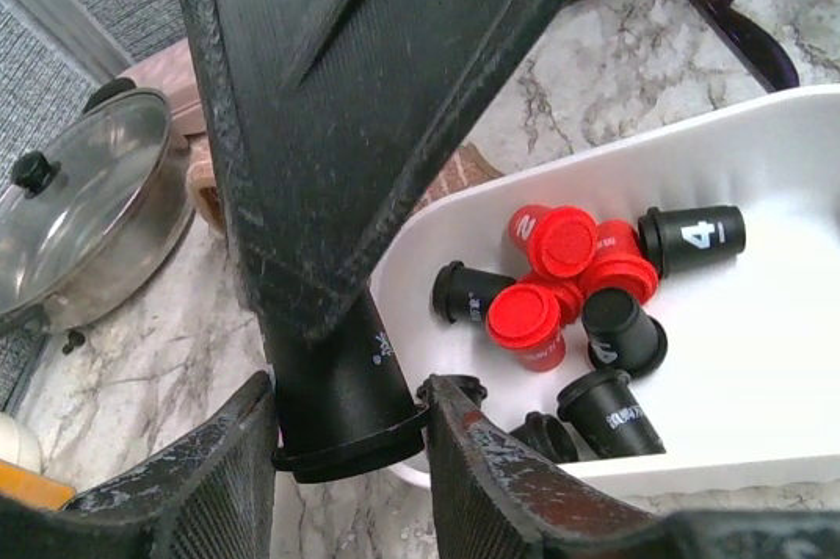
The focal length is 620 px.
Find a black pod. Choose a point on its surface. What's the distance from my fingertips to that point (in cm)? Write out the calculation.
Where the fingertips would meet: pixel (337, 387), depth ≈ 15.0 cm
Black pod: pixel (599, 404), depth ≈ 26.6 cm
Ahead = object depth - fingertip depth = 26.6 - 15.0 = 11.6 cm
Right of the fingertips ≈ 10.9 cm
Down from the fingertips ≈ 2.2 cm
Straight-line distance = sqrt(ahead^2 + right^2 + down^2) = sqrt(11.6^2 + 10.9^2 + 2.2^2) = 16.1 cm
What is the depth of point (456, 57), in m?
0.086
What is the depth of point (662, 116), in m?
0.376
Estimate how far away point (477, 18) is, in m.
0.085
